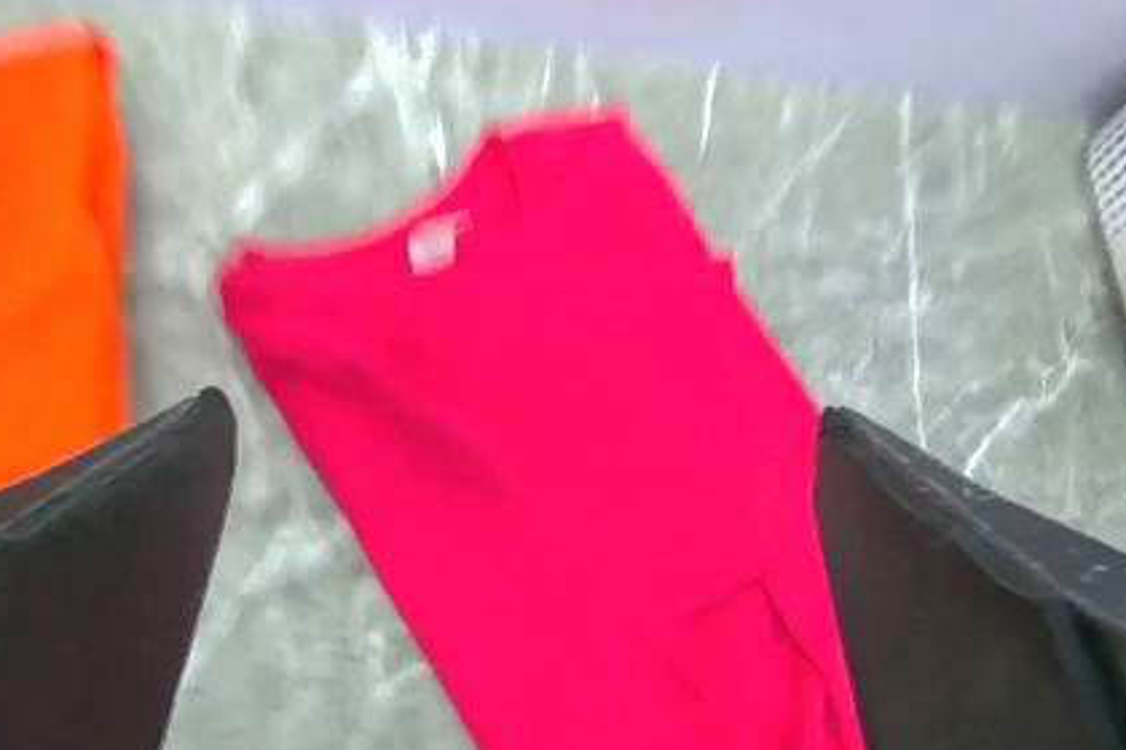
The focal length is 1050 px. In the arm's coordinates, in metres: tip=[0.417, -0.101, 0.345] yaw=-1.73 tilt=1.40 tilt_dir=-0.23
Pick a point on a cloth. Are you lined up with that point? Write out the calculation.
Cloth: at (532, 387)
Where the gripper would land if lowered straight down: (256, 714)
Error right in the image: about 0.109 m
Error up in the image: about 0.156 m
Image right, in the arm's axes = (cos(yaw), sin(yaw)) = (cos(-1.73), sin(-1.73)) = (-0.159, -0.987)
Image up, in the arm's axes = (-sin(yaw), cos(yaw)) = (0.987, -0.159)
Move = error right * image right + error up * image up = 0.109 * (-0.159, -0.987) + 0.156 * (0.987, -0.159) = (0.137, -0.132) m
Goal = tip + move = (0.417, -0.101) + (0.137, -0.132) = (0.554, -0.233) m
Length of the move = sqrt(0.137^2 + (-0.132)^2) = 0.190 m
Lined up (within 0.02 m)? 0.190 >= 0.02, so no
